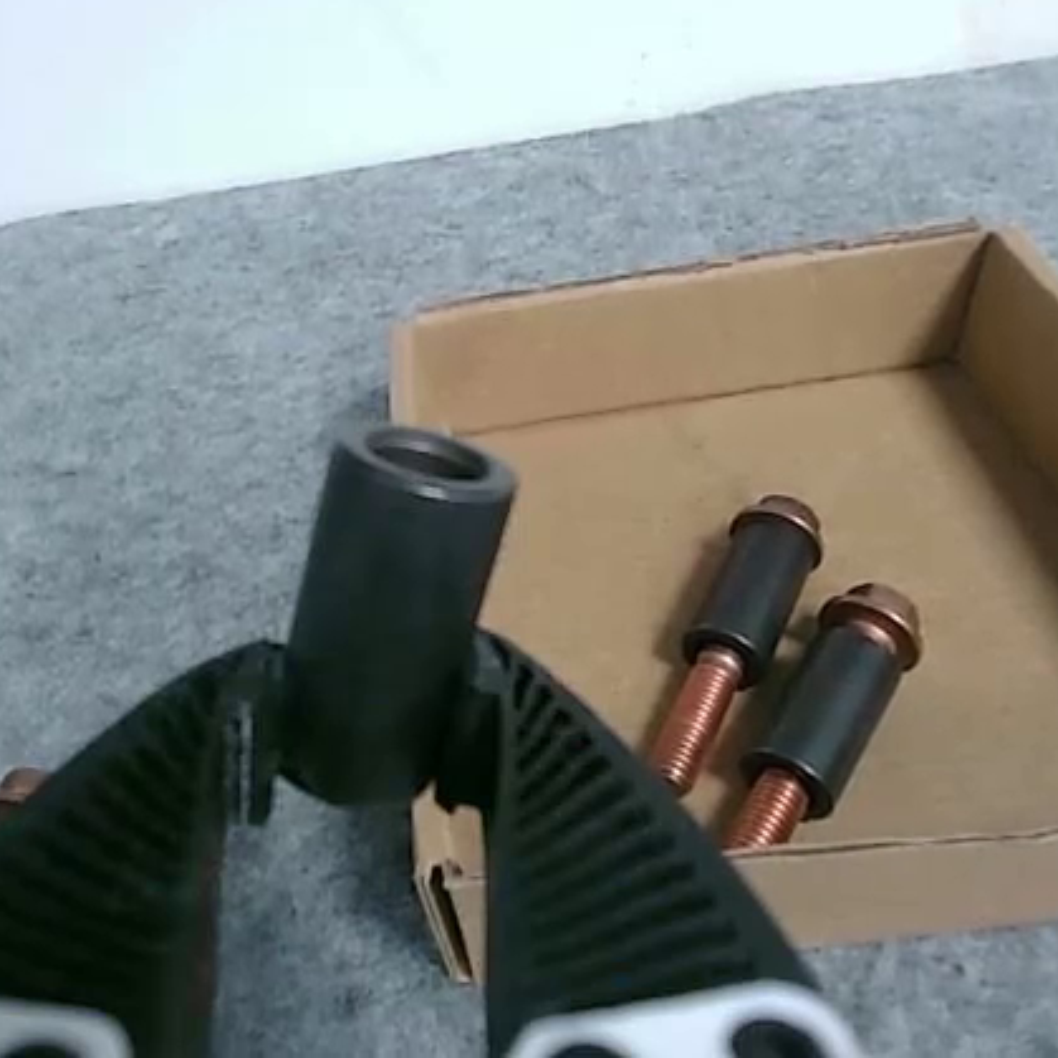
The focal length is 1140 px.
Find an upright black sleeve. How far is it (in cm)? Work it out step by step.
Position in the image: (390, 592)
Edges: (337, 804), (433, 433)
Size in the image = √((433 - 337)² + (804 - 433)²) = 383 px
Real size ≈ 4.1 cm
Distance from the camera = focal length × real size / size in the image = 1140 × 4.1 / 383 = 12.2 cm
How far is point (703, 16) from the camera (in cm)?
43.0
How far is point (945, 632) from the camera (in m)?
0.244
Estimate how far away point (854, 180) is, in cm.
39.3
